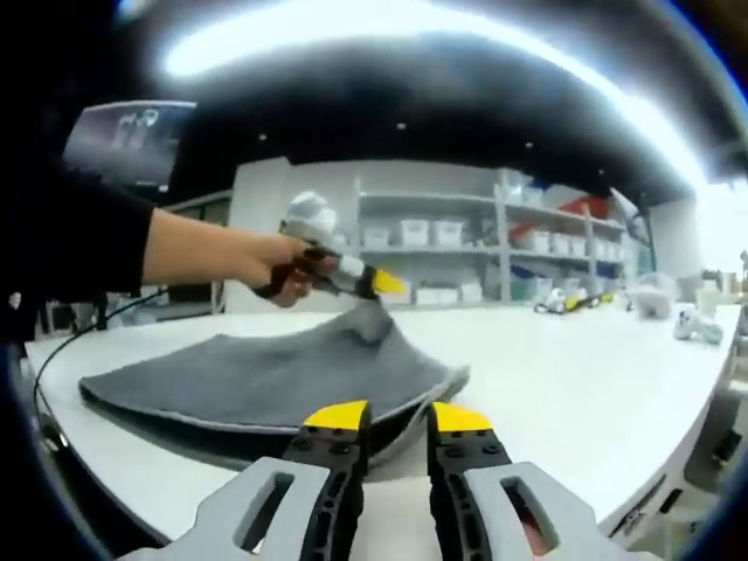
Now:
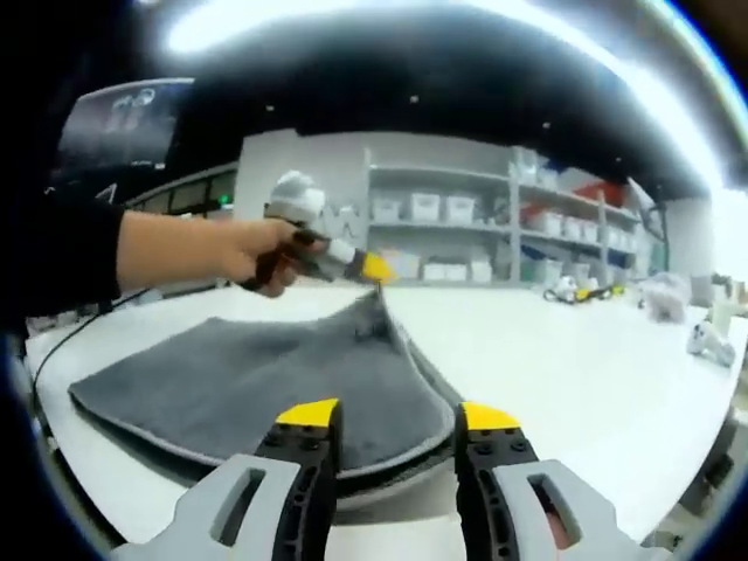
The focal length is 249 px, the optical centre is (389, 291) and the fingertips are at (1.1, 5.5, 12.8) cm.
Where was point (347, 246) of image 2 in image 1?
[357, 261]
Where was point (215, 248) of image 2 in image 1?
[234, 254]
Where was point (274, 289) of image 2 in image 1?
[286, 299]
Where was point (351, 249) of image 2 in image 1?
[361, 264]
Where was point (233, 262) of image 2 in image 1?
[250, 268]
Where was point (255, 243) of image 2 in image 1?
[271, 254]
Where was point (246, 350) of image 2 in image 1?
[256, 358]
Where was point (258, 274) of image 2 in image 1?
[273, 282]
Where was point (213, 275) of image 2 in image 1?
[231, 278]
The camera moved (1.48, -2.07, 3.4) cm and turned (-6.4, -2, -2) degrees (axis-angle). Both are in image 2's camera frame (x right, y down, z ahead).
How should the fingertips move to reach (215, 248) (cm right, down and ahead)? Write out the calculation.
Same point in image 1: (234, 254)
Lens distortion: too large to triangulate
Depth by eye ≈ 21.4 cm
Right of the camera ≈ -18.5 cm
Down from the camera ≈ -4.5 cm
Offset = (right, down, depth) - fingertips = (-18.5, -4.5, 21.4) - (1.1, 5.5, 12.8) = (-19.6, -10.0, 8.6) cm
Between the fingers? no
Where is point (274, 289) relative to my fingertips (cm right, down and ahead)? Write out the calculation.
Same point in image 1: (286, 299)
Lens distortion: too large to triangulate
Depth by eye ≈ 31.0 cm
Right of the camera ≈ -15.6 cm
Down from the camera ≈ -0.2 cm
Offset = (right, down, depth) - fingertips = (-15.6, -0.2, 31.0) - (1.1, 5.5, 12.8) = (-16.7, -5.7, 18.2) cm
Between the fingers? no
